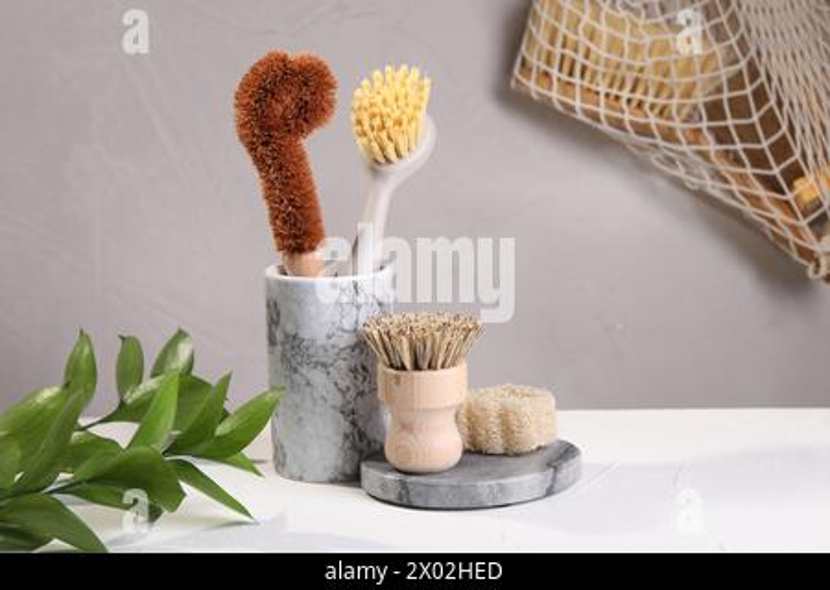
**longest dimension the round marble tray**
11.9 cm

**How wide does the hand have to open to take the brown coconut fiber brush @ x=283, y=152?**
5.0 cm

**Please estimate the real-world length of the gray marble container, taking its longest visible dimension.**
11.6 cm

**Does the yellow bristle dish brush @ x=388, y=148 surpass 9 cm in width?**
No

**Could you estimate how far the white plastic brush handle @ x=382, y=200 is from the camera?**
112.2 cm

**What would you say the width of the gray marble container is?**
6.1 cm

